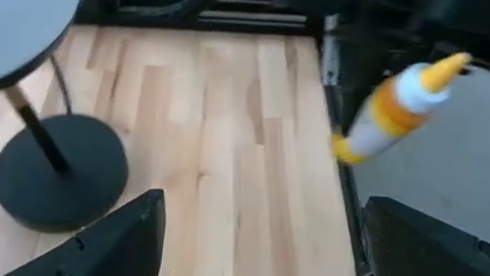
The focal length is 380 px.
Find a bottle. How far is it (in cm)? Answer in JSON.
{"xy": [407, 97], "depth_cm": 21.9}
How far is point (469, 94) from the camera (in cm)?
178.5
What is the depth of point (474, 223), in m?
1.431
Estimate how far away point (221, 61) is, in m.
0.594
